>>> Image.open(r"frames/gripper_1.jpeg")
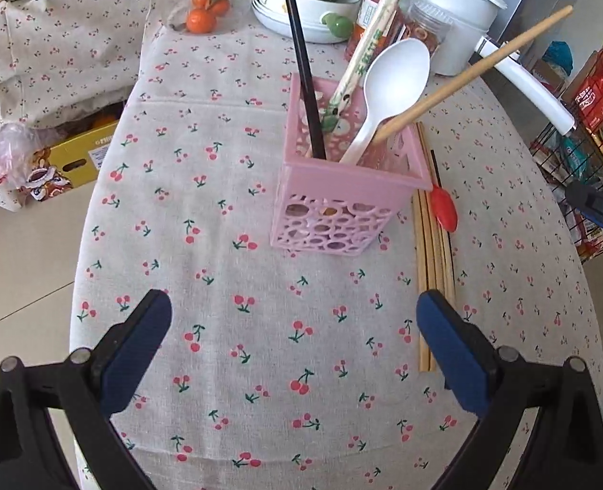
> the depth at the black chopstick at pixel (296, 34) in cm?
In this image, the depth of the black chopstick at pixel (296, 34) is roughly 13.5 centimeters.
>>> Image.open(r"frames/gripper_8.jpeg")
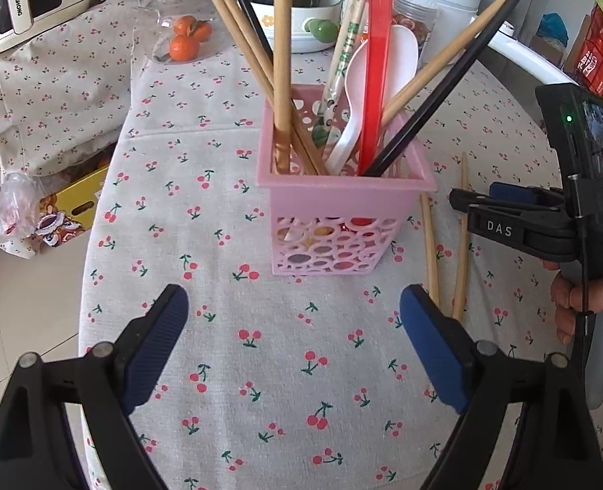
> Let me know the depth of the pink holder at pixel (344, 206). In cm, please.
From where the picture was taken, the pink holder at pixel (344, 206) is about 12.9 centimeters away.
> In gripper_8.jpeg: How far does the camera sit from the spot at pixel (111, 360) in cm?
Looking through the camera, the spot at pixel (111, 360) is about 6.5 centimeters away.
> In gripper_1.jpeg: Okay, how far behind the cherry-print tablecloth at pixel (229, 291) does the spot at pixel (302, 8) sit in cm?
The depth of the spot at pixel (302, 8) exceeds that of the cherry-print tablecloth at pixel (229, 291) by 8.7 centimeters.
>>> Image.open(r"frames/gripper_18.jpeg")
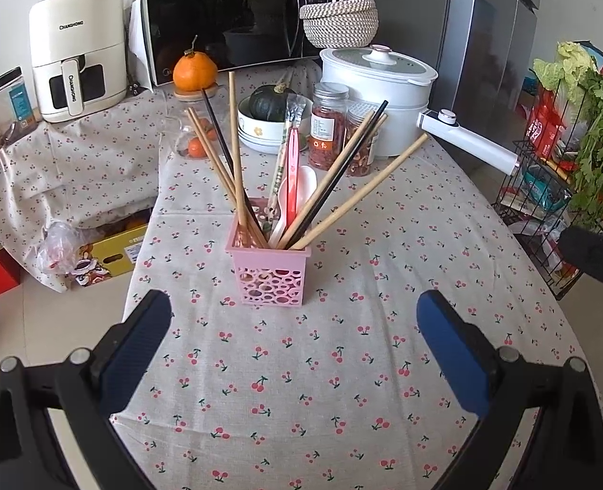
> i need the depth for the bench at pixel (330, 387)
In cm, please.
Along the camera's viewing axis, the bench at pixel (330, 387) is 26.9 centimeters out.
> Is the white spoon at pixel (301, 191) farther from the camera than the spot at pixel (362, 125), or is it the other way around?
As for the white spoon at pixel (301, 191) and the spot at pixel (362, 125), the farther away is the white spoon at pixel (301, 191).
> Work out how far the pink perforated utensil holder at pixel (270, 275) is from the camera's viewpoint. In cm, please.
The range from the camera to the pink perforated utensil holder at pixel (270, 275) is 28.7 centimeters.
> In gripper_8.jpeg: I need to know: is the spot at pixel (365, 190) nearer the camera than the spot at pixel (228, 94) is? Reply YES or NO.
YES
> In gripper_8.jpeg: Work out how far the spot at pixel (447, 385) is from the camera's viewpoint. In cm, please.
The camera's distance to the spot at pixel (447, 385) comes out to 7.1 centimeters.
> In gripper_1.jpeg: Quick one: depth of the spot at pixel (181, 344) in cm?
The depth at the spot at pixel (181, 344) is 17.1 centimeters.
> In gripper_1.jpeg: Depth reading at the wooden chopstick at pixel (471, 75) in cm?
The z-distance from the camera to the wooden chopstick at pixel (471, 75) is 11.6 centimeters.
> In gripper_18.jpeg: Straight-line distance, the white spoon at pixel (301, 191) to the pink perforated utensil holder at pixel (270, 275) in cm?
Straight-line distance, the white spoon at pixel (301, 191) to the pink perforated utensil holder at pixel (270, 275): 8.7 centimeters.
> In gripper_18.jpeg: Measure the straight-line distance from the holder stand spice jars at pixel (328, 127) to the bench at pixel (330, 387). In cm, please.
The 3D distance between the holder stand spice jars at pixel (328, 127) and the bench at pixel (330, 387) comes to 37.7 centimeters.
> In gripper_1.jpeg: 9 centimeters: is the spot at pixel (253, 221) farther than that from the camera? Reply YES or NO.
YES
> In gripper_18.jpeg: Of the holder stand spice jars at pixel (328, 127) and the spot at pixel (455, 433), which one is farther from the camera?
In terms of distance to the camera, between the spot at pixel (455, 433) and the holder stand spice jars at pixel (328, 127) the larger belongs to the holder stand spice jars at pixel (328, 127).
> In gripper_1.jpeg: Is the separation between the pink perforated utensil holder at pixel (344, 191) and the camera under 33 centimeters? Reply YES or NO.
YES
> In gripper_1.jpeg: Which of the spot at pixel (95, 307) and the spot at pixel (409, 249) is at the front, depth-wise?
Between the spot at pixel (95, 307) and the spot at pixel (409, 249), the lens is nearest to the spot at pixel (95, 307).
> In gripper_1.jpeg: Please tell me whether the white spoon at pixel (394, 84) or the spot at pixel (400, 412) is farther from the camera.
Of the white spoon at pixel (394, 84) and the spot at pixel (400, 412), the one farther from the camera is the spot at pixel (400, 412).
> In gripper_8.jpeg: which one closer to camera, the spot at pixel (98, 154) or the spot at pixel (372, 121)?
Between the spot at pixel (98, 154) and the spot at pixel (372, 121), the one more in the foreground is the spot at pixel (372, 121).
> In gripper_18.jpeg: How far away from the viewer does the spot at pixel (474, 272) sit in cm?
The image puts the spot at pixel (474, 272) at a depth of 36.8 centimeters.
